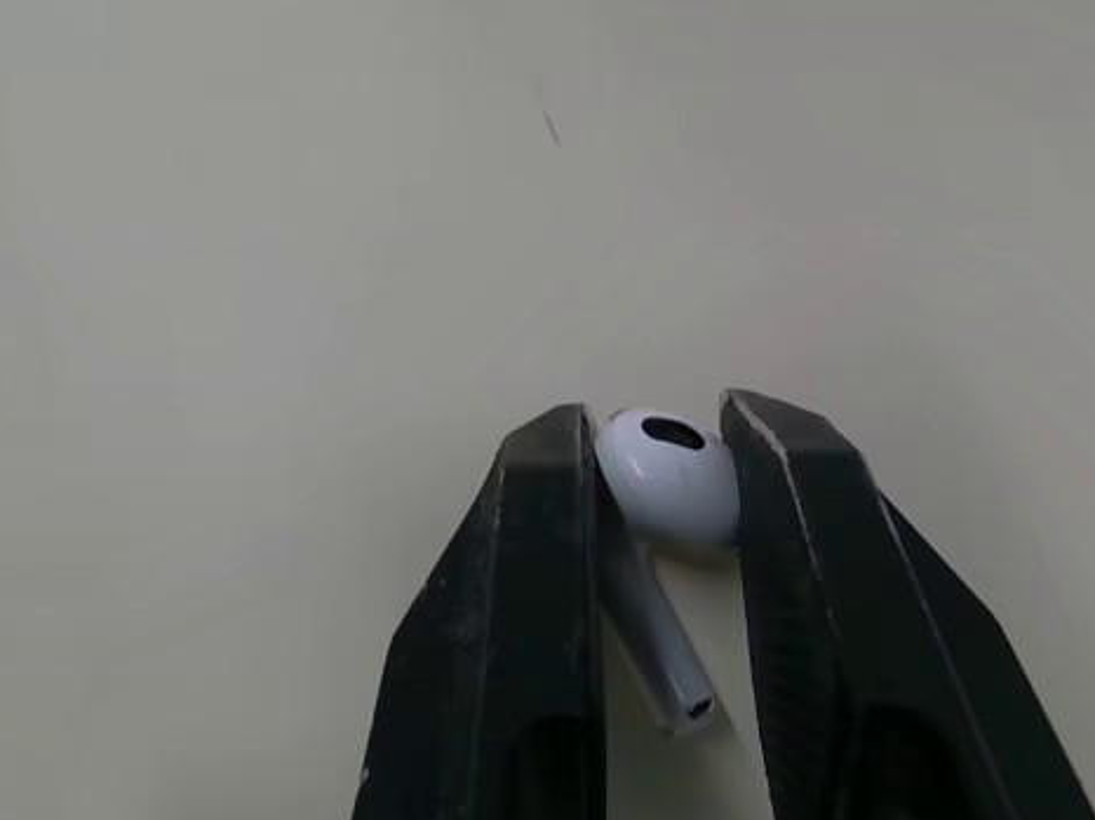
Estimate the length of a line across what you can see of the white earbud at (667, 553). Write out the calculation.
Physical size ≈ 3.0 cm
Endpoints: (665, 414), (671, 731)
Size in the image = √((671 - 665)² + (731 - 414)²) = 317 px
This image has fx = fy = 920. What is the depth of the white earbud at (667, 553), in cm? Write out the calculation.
Distance from the camera = focal length × physical size / size in the image = 920 × 3.0 / 317 = 8.7 cm
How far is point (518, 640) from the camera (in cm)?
6.3
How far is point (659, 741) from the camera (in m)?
0.09
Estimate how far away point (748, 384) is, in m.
0.10
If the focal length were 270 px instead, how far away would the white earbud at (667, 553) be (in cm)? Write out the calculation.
Distance from the camera = focal length × physical size / size in the image = 270 × 3.0 / 317 = 2.6 cm
